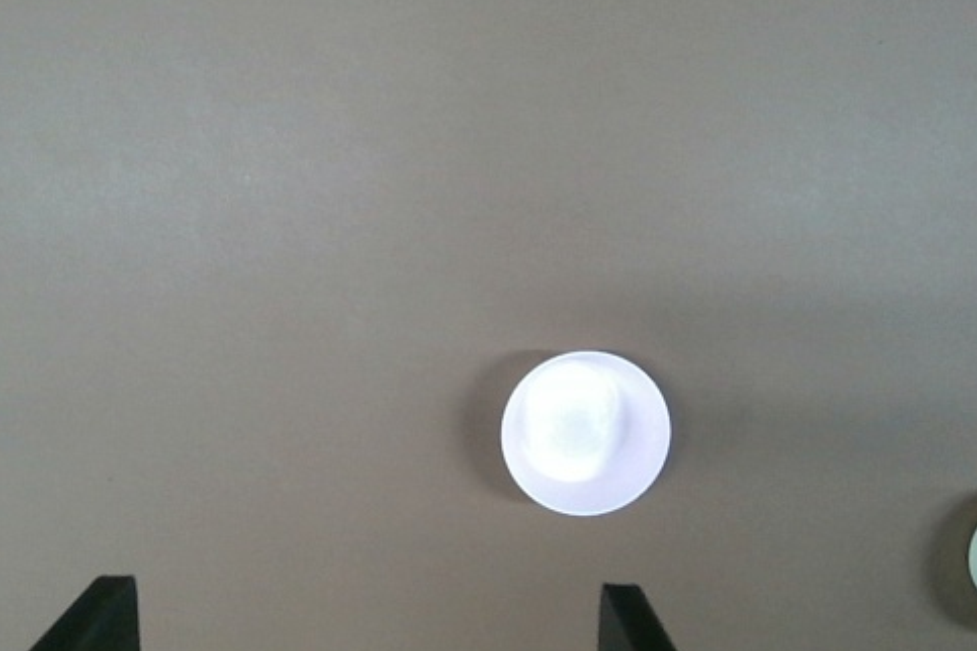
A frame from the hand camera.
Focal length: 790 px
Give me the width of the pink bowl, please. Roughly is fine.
5 inches
